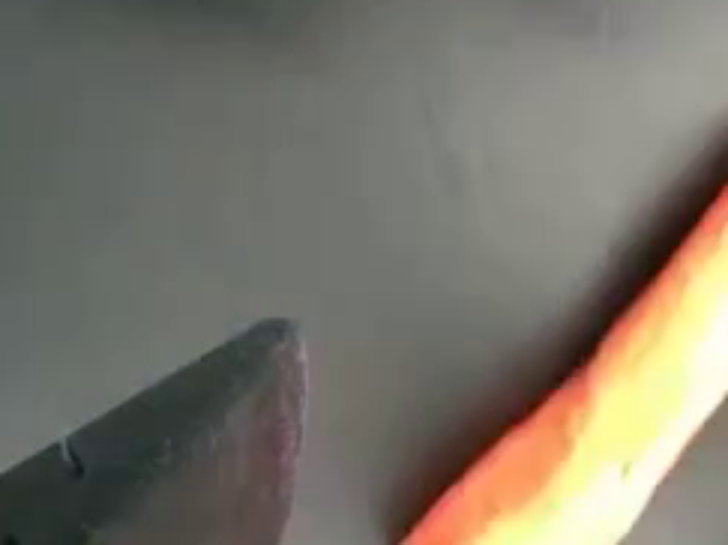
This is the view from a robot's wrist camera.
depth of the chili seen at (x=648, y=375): 17.0 centimetres
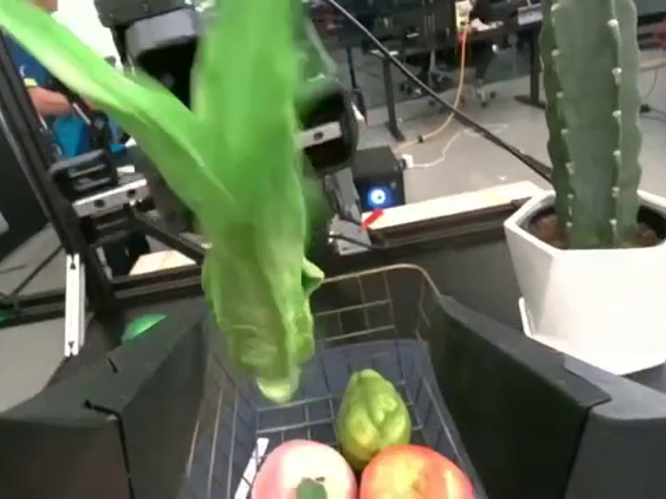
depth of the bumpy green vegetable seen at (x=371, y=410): 36.1 centimetres
